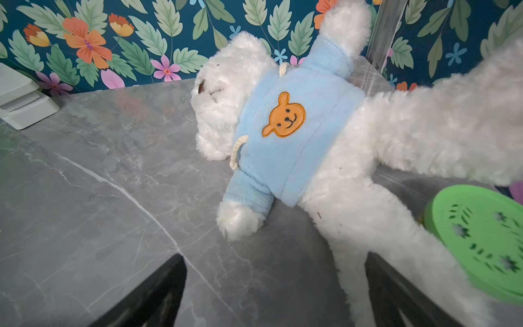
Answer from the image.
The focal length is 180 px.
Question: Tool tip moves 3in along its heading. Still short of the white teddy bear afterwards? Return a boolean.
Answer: false

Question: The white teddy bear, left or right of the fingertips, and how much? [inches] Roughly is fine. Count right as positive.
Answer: +4

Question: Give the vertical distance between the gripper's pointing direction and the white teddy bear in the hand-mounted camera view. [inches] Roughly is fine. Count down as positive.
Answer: -2

